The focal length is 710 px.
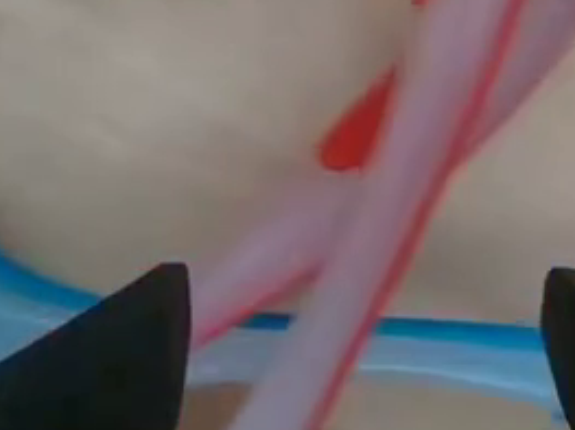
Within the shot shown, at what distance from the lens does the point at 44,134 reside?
0.138 m

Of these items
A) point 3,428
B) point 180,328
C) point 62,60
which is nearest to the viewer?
point 3,428

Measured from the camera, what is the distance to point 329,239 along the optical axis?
13.8 cm

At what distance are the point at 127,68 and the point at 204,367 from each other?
6.1 centimetres

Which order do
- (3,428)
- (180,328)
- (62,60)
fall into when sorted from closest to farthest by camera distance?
(3,428), (180,328), (62,60)

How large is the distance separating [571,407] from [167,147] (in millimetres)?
86

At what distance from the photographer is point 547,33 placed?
139 mm

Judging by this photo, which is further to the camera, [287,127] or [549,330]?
[287,127]

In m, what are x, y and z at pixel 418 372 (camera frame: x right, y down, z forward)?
(0.026, 0.031, 0.139)

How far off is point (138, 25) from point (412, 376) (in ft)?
0.289

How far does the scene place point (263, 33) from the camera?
14.0 cm

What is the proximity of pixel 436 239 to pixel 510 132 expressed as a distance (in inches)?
1.05

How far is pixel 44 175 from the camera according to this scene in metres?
0.139

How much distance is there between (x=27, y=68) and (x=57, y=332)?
0.249 ft

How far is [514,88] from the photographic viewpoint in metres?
0.140

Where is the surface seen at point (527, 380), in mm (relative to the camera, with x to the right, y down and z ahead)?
(47, 33, 138)

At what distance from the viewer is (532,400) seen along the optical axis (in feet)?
0.458

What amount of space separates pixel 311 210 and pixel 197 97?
32mm

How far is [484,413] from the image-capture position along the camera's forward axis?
0.142 metres

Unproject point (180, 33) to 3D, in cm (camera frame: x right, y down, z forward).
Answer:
(-2.1, -3.6, 13.9)

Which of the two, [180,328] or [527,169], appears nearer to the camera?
[180,328]

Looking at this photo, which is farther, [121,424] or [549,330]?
[549,330]

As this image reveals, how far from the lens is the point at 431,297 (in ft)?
0.464
